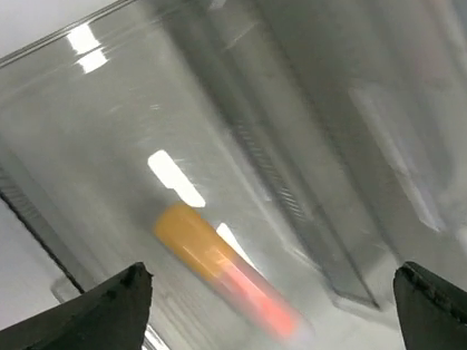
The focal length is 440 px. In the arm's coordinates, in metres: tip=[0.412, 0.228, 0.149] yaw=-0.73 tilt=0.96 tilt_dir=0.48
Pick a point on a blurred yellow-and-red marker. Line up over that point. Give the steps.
Blurred yellow-and-red marker: at (229, 273)
Spot straight below the gripper: (192, 253)
Error right in the image ≈ 0.021 m
Error up in the image ≈ -0.012 m
Image right, in the arm's axes = (cos(yaw), sin(yaw)) = (cos(-0.73), sin(-0.73)) = (0.745, -0.667)
Image up, in the arm's axes = (-sin(yaw), cos(yaw)) = (0.667, 0.745)
Move = error right × image right + error up × image up = 0.021 × (0.745, -0.667) + (-0.012) × (0.667, 0.745) = (0.008, -0.023) m
Goal = tip + move = (0.412, 0.228) + (0.008, -0.023) = (0.420, 0.205) m
Length of the move = √(0.008² + (-0.023)²) = 0.024 m
Lined up already (within 0.02 m)? 0.024 ≥ 0.02, so no
